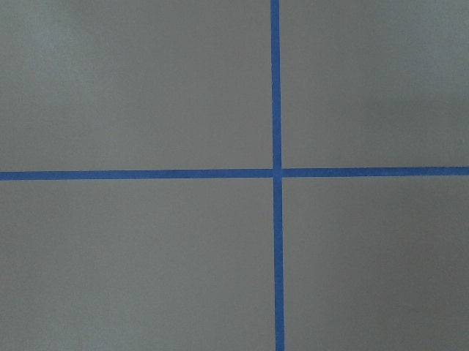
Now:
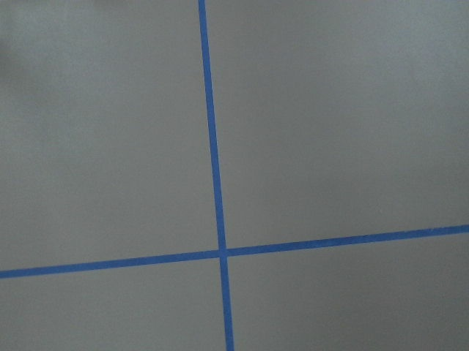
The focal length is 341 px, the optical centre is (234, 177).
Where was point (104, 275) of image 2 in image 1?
[142, 185]
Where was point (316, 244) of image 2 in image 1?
[385, 172]
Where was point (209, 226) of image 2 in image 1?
[264, 141]
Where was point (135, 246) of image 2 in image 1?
[178, 157]
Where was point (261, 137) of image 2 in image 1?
[333, 43]
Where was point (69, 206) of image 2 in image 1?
[106, 106]
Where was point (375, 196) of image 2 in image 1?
[459, 123]
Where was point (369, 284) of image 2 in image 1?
[439, 221]
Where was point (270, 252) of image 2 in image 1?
[330, 176]
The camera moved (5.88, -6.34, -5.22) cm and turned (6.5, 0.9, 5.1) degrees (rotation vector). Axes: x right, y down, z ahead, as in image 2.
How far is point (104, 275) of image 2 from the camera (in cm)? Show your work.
Match in image 1: (142, 185)
Lens distortion: small
Corrected for the turn = (142, 185) rotated by (-6.5, -0.9, -5.1) degrees = (138, 233)
Disparity in y = 233 - 275 = -42 px
Pixels from centre = 233 - 177 = 56 px
Depth = (focal length × move down - pixels from centre × move ahead) / disparity = (341 × (-6.34) - 56 × (-5.22)) / (-42) = (-2161.94 - (-292.32)) / (-42) = -1869.62 / (-42) = 44.5 cm
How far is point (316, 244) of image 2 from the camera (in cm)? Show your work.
Match in image 1: (385, 172)
Lens distortion: small
Corrected for the turn = (385, 172) rotated by (-6.5, -0.9, -5.1) degrees = (380, 197)
Disparity in x = 380 - 316 = 64 px
Pixels from centre = 380 - 234 = 146 px
Depth = (focal length × move right - pixels from centre × move ahead) / disparity = (341 × 5.88 - 146 × (-5.22)) / 64 = (2005.08 - (-762.12)) / 64 = 2767.2 / 64 = 43.2 cm
